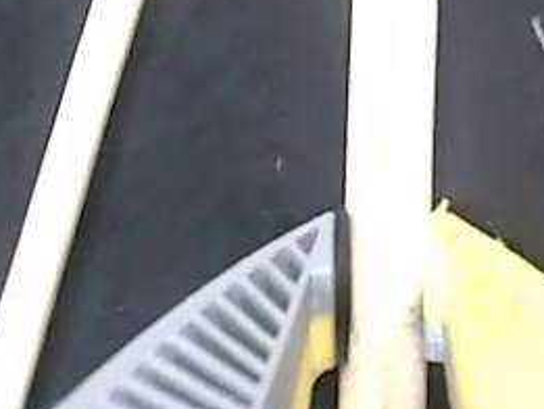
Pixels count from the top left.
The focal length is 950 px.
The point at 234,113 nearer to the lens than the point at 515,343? No.
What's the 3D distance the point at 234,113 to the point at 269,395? Straight-line distance, the point at 234,113 to the point at 269,395: 6.3 cm.
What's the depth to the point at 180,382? The distance between the camera and the point at 180,382 comes out to 10.3 cm.
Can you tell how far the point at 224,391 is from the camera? The point at 224,391 sits 10.2 cm from the camera.
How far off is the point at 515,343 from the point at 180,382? From the point at 180,382 to the point at 515,343 it is 3.6 cm.
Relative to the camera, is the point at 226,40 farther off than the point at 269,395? Yes.
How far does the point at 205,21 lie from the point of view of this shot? The point at 205,21 appears at a camera distance of 15.5 cm.
